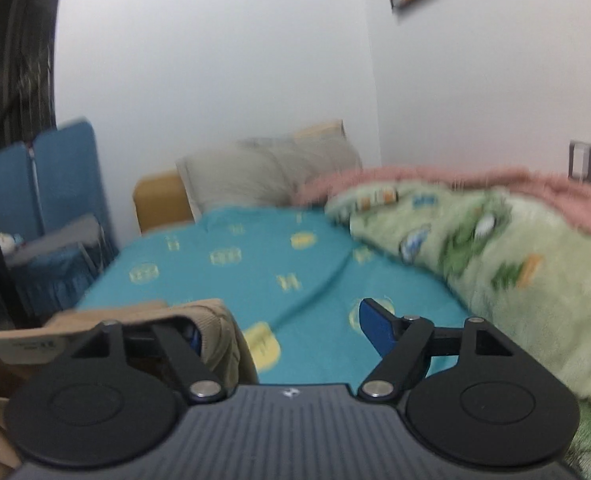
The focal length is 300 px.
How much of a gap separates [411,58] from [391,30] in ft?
0.582

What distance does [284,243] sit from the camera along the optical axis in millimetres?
784

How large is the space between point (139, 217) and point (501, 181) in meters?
1.209

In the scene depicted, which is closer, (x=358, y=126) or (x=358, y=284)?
(x=358, y=284)

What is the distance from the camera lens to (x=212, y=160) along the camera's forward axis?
1.051 m

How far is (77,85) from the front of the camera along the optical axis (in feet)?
3.326

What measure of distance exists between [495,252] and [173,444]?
397 millimetres

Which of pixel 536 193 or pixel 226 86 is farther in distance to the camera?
pixel 226 86

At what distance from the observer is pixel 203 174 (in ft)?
3.376

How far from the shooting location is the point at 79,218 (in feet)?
3.732

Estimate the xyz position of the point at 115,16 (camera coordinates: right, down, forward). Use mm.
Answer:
(-866, -1082, 912)

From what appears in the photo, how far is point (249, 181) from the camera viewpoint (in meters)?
1.012

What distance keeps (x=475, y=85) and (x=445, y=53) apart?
163 millimetres

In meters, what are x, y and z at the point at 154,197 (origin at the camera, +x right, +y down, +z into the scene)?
(-0.556, -0.166, 1.069)

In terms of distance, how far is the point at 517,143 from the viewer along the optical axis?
0.576m

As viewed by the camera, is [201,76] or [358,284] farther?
[201,76]

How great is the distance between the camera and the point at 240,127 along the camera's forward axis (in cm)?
114.7

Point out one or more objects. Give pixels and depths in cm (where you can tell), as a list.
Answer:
- sheet [287, 265]: 65.8 cm
- grey pillow [268, 174]: 102.2 cm
- green printed blanket [505, 257]
- pink blanket [486, 178]: 49.5 cm
